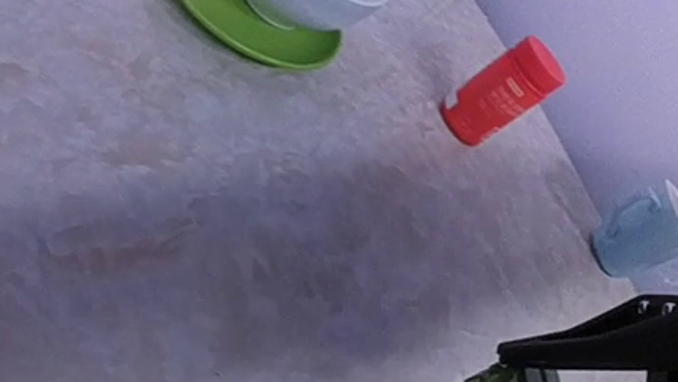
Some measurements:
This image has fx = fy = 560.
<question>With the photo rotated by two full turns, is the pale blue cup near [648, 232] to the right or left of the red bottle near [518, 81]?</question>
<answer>Right.</answer>
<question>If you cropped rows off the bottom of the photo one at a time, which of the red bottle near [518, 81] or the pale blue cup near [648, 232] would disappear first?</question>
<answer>The pale blue cup.</answer>
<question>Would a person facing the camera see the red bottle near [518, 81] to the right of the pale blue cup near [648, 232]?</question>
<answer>Yes.</answer>
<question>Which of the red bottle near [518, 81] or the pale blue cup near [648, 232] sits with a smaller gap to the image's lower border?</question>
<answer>The pale blue cup.</answer>
